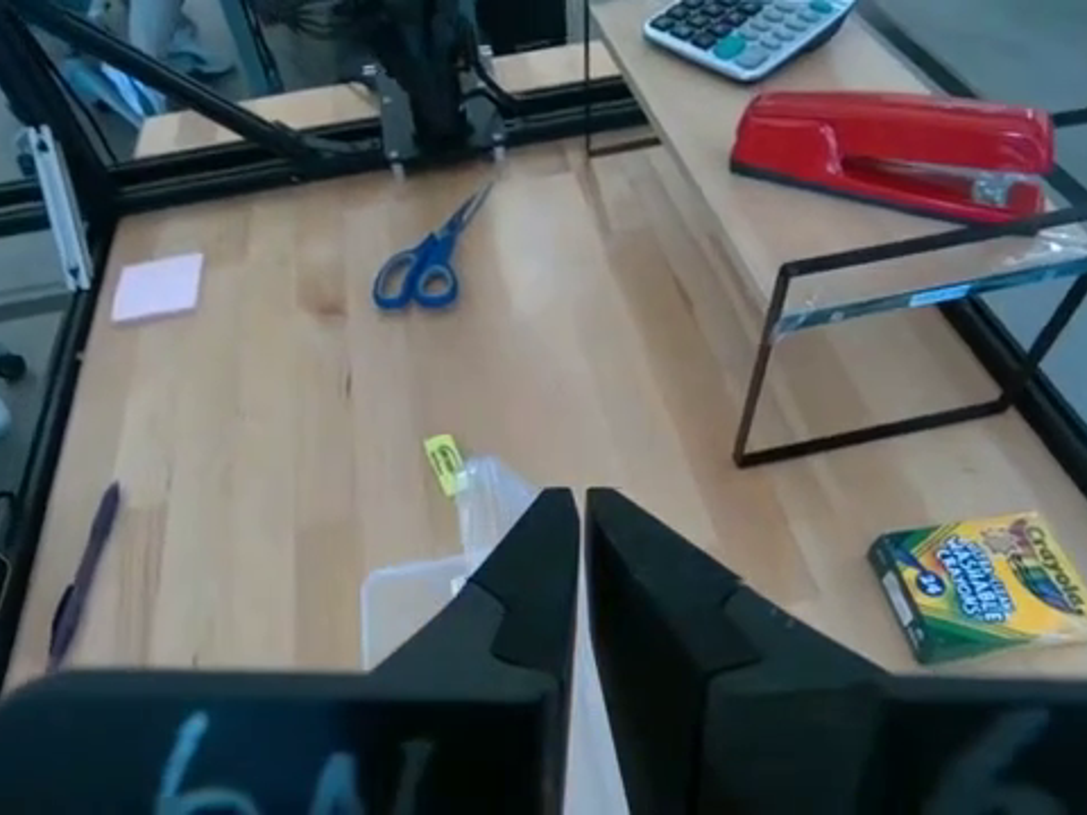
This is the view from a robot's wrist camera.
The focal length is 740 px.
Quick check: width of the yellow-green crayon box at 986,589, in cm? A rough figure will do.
10 cm
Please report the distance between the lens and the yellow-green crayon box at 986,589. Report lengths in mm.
421 mm
